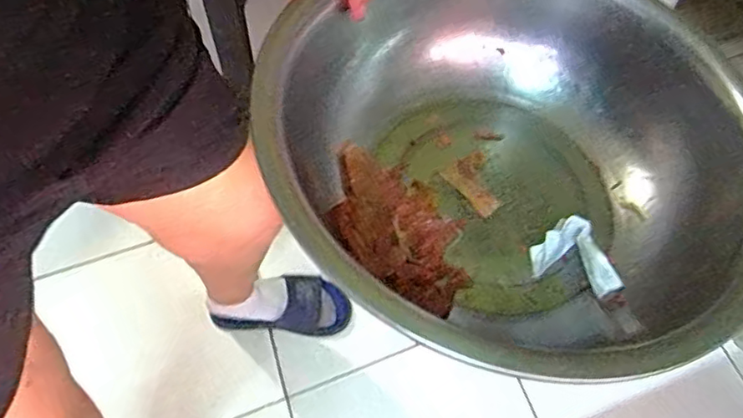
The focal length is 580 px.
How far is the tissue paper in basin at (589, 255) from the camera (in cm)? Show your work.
Opposite edges: (562, 219), (606, 299)
Actual span ~ 7.3 cm
Span in the image = sqrt((606 - 562)**2 + (299 - 219)**2) = 91 px
Distance from the camera = focal length * actual span / span in the image = 580 * 7.3 / 91 = 46.5 cm
